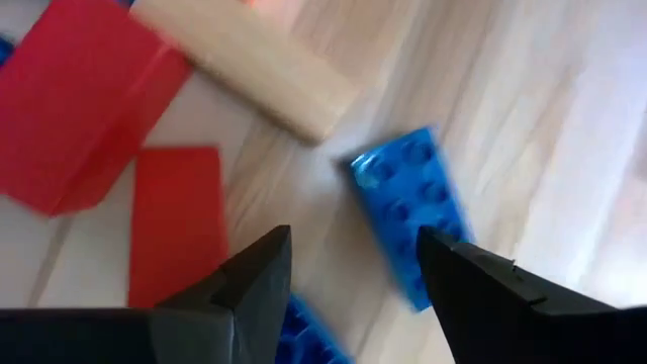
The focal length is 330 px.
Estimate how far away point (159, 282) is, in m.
0.103
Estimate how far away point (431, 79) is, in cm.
13.9
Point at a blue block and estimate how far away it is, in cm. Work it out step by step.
Position in the image: (402, 182)
Opposite edges: (378, 237), (458, 204)
Size in the image = √((458 − 378)² + (237 − 204)²) = 87 px
Real size ≈ 3.3 cm
Depth = focal length × real size / size in the image = 330 × 3.3 / 87 = 12.5 cm
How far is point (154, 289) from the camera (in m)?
0.102
